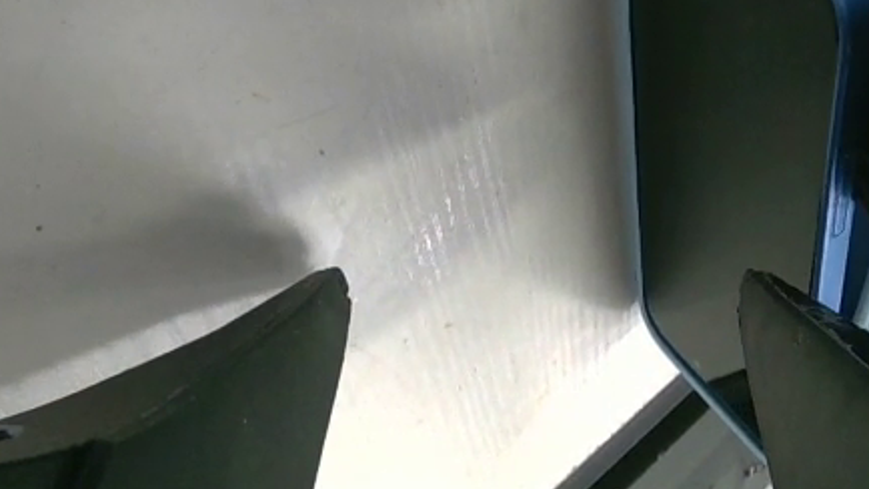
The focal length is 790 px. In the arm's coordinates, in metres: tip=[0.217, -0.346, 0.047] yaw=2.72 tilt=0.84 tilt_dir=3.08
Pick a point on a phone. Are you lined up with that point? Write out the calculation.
Phone: pixel (749, 5)
Going straight down, the gripper lands at: (435, 216)
Error right in the picture ≈ 0.038 m
Error up in the picture ≈ 0.049 m
Picture right, in the arm's axes = (cos(yaw), sin(yaw)) = (cos(2.72), sin(2.72)) = (-0.912, 0.409)
Picture up, in the arm's axes = (-sin(yaw), cos(yaw)) = (-0.409, -0.912)
Move = error right × picture right + error up × picture up = 0.038 × (-0.912, 0.409) + 0.049 × (-0.409, -0.912) = (-0.055, -0.029) m
Target = tip + move = (0.217, -0.346) + (-0.055, -0.029) = (0.162, -0.375) m
Distance to move = √((-0.055)² + (-0.029)²) = 0.062 m
Lined up (within 0.02 m)? 0.062 ≥ 0.02, so no
